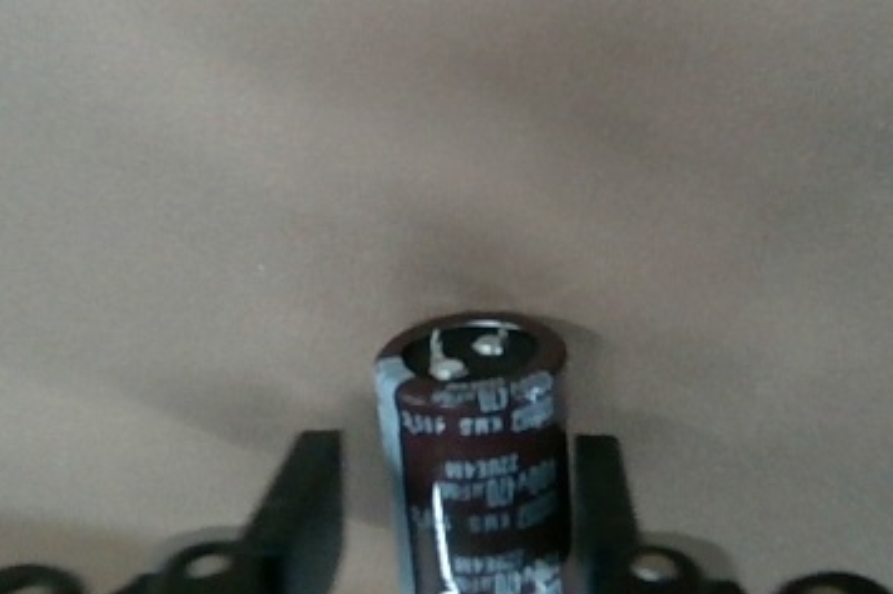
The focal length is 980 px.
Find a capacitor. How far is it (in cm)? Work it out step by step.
Position in the image: (474, 481)
Edges: (393, 487), (569, 482)
Size in the image = sqrt((569 - 393)**2 + (487 - 482)**2) = 176 px
Real size ~ 2.7 cm
Distance from the camera = focal length * real size / size in the image = 980 * 2.7 / 176 = 15.0 cm
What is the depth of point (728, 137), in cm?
15.6
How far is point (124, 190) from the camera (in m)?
0.164
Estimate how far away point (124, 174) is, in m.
0.164
